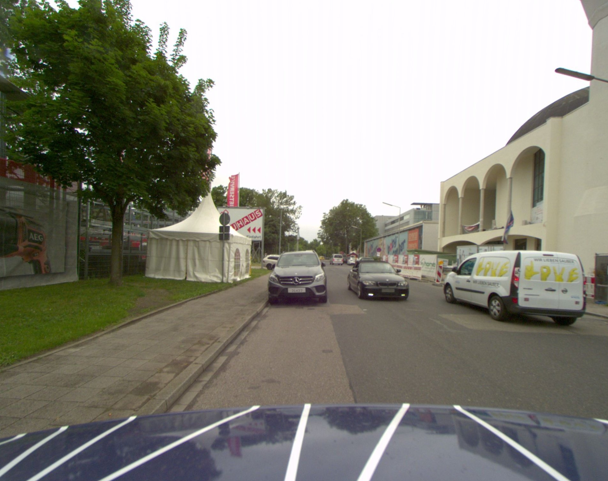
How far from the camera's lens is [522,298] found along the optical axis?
6189 millimetres

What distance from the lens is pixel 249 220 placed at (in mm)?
25863

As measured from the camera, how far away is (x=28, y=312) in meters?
6.56

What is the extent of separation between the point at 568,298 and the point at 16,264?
1439 cm

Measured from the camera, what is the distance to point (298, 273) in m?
9.31

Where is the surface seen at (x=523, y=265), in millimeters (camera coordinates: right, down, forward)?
(4897, 582, 6400)

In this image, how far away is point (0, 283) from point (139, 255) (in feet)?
22.1

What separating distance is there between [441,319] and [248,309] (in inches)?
213

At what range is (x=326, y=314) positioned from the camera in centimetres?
827

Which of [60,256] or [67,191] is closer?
[67,191]

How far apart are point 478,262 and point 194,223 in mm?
12432

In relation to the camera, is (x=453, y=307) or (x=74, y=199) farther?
(x=74, y=199)

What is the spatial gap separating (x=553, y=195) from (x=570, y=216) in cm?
184

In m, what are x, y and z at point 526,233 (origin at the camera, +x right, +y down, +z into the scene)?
(17.53, -0.46, 22.74)

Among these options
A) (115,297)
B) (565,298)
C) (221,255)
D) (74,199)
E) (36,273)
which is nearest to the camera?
(565,298)

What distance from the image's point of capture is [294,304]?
396 inches

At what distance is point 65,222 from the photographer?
35.0 feet

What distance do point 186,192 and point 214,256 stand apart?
14.7 ft

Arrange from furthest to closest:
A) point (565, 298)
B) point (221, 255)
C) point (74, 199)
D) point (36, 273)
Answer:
point (221, 255) > point (74, 199) > point (36, 273) > point (565, 298)

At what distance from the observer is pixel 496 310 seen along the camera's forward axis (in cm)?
702

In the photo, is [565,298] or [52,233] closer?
[565,298]

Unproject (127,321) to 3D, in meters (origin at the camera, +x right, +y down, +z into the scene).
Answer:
(-3.89, 1.81, 6.40)

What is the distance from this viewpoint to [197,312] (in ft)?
25.9
